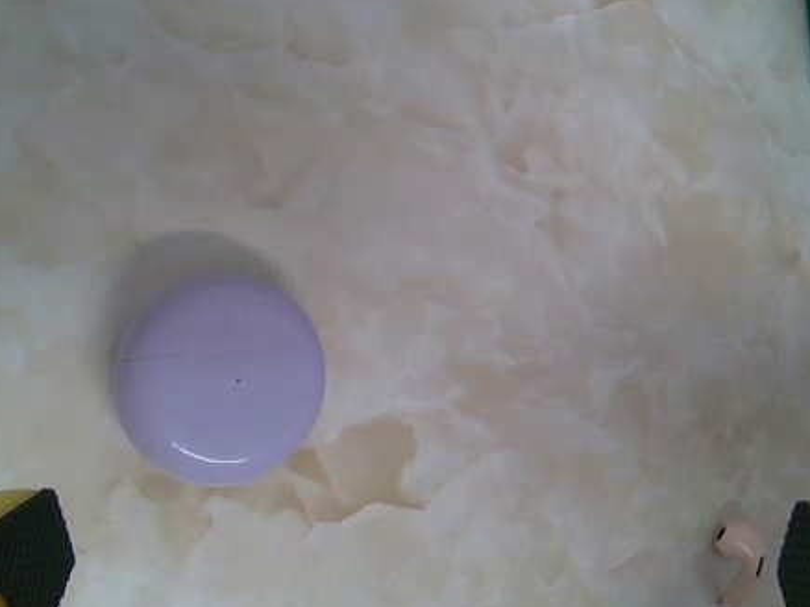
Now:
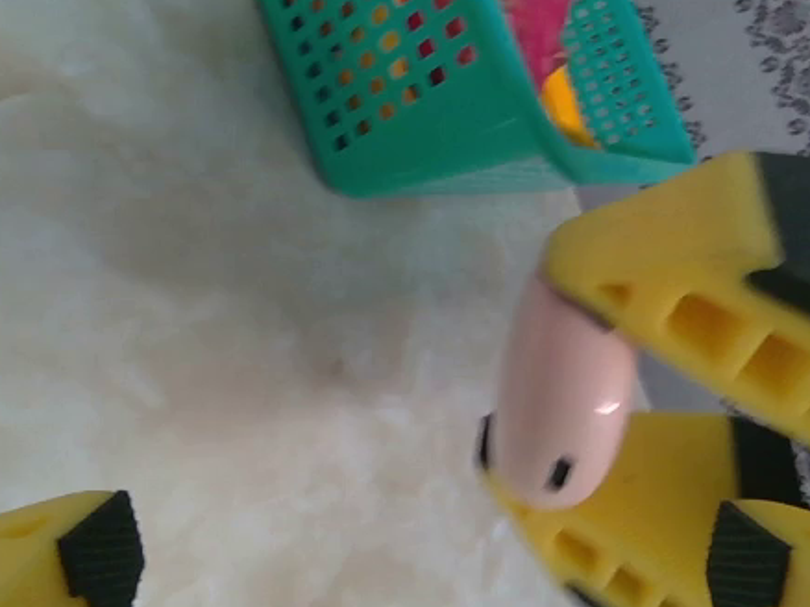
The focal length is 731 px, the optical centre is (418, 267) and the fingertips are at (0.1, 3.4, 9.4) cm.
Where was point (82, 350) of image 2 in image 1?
[627, 191]
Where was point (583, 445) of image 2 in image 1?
out of view
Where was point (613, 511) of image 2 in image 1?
out of view
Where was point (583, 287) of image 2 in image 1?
out of view
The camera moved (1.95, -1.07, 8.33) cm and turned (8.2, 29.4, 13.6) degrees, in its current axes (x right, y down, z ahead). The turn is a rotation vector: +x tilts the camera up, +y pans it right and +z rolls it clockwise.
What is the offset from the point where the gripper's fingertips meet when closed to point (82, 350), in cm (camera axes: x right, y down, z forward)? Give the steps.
Same point in image 1: (627, 191)
Lens distortion: small
Without the rotation = (627, 191) rotated by (-8.2, -29.4, -13.6) degrees = (235, 296)
Parallax in x = 235 - 82 = 153 px
Pixels from centre = 235 - 418 = -183 px
Depth = (focal length * move right - pixels from centre * move ahead) / parallax = (731 * 1.95 - (-183) * 8.33) / 153 = (1425.45 - (-1524.39)) / 153 = 2949.84 / 153 = 19.3 cm
Right of the camera = (x - centre x) * depth / focal length = (82 - 418) * 19.3 / 731 = -8.9 cm
Down from the camera = (y - centre y) * depth / focal length = (350 - 267) * 19.3 / 731 = 2.2 cm
Offset = (right, down, depth) - fingertips = (-8.9, 2.2, 19.3) - (0.1, 3.4, 9.4) = (-9.0, -1.2, 9.9) cm
Is that point where the fingertips would close? no
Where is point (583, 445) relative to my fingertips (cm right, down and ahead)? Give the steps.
Same point in image 1: out of view, so can't triangulate
Depth by eye ~ 12.3 cm
Right of the camera = (x - centre x) * depth / focal length = (583 - 418) * 12.3 / 731 = 2.8 cm
Down from the camera = (y - centre y) * depth / focal length = (445 - 267) * 12.3 / 731 = 3.0 cm
Offset = (right, down, depth) - fingertips = (2.8, 3.0, 12.3) - (0.1, 3.4, 9.4) = (2.7, -0.4, 2.9) cm
Is that point where the fingertips would close? no
